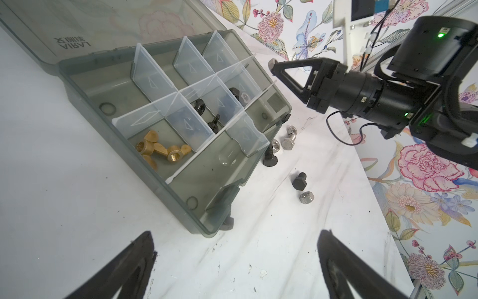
approach-axis distance from the fingertips to the black bolt at x=299, y=183 (centimeters): 20.4
jaw alignment to the grey organizer box at x=135, y=88 (centimeters; count right and up as positive): (-13.0, 5.0)
left or right from the fingertips to the black bolt at x=299, y=183: right
